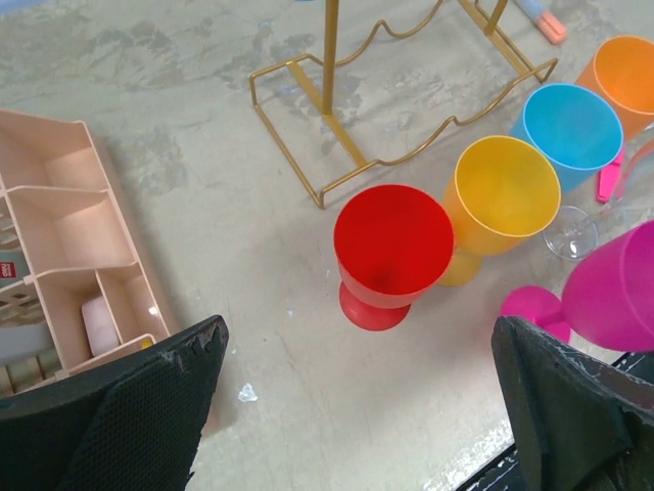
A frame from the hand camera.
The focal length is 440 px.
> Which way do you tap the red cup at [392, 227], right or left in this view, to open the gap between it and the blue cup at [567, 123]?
left
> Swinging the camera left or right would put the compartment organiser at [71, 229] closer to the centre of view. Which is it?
left
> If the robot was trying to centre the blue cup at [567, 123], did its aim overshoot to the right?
no
